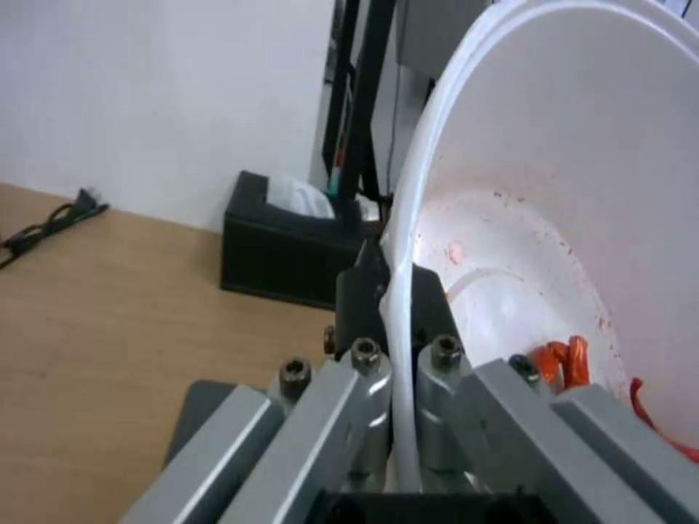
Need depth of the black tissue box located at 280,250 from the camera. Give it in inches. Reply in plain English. Its depth is about 19.8 inches.
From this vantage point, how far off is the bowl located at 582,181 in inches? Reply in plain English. I'd estimate 8.3 inches.
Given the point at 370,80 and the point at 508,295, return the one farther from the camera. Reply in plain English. The point at 370,80, it's more distant.
